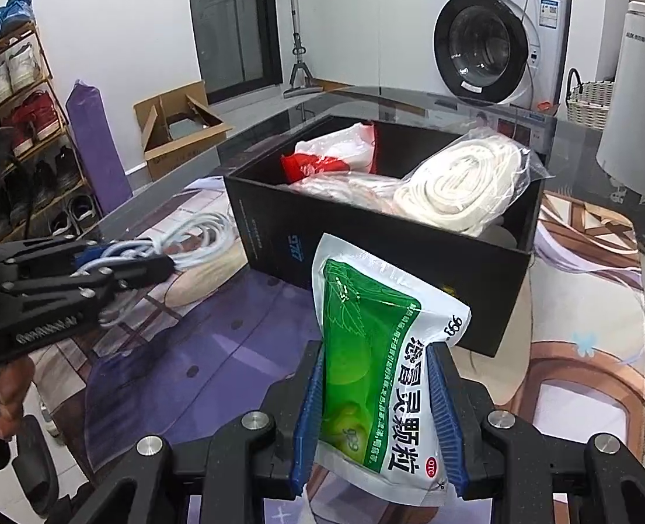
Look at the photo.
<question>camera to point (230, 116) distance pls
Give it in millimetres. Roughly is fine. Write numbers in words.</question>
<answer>Two thousand ninety-five millimetres.</answer>
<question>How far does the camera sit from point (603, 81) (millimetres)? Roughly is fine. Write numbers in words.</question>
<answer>Eight hundred twenty-nine millimetres.</answer>
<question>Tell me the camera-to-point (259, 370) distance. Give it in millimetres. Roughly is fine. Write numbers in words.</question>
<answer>One hundred ninety millimetres.</answer>
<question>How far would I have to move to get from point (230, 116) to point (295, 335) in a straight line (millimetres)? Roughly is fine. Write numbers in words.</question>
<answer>Two thousand one hundred ninety-five millimetres.</answer>
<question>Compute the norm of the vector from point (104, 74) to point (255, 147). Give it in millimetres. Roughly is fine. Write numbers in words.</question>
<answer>One thousand two hundred forty-nine millimetres.</answer>
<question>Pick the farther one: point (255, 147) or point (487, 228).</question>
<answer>Point (255, 147).</answer>
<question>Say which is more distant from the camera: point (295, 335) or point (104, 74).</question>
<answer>Point (104, 74).</answer>
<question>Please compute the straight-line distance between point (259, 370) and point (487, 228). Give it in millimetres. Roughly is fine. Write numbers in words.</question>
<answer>One hundred forty-five millimetres.</answer>
